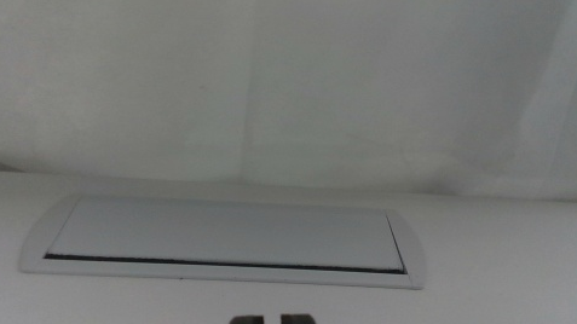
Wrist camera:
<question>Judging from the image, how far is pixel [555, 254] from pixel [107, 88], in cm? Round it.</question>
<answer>About 44cm</answer>
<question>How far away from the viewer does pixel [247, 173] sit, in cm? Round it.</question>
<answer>About 57cm</answer>
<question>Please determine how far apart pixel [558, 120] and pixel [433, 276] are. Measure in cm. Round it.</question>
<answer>About 23cm</answer>
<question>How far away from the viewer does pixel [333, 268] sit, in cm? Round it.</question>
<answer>About 45cm</answer>
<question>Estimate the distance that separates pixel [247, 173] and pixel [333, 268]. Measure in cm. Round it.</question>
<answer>About 16cm</answer>
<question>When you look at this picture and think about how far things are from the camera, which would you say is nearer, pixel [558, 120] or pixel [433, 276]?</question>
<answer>Pixel [433, 276]</answer>
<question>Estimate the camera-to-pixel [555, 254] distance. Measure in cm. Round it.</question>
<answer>About 50cm</answer>
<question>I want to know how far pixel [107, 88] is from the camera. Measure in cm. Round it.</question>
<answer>About 53cm</answer>
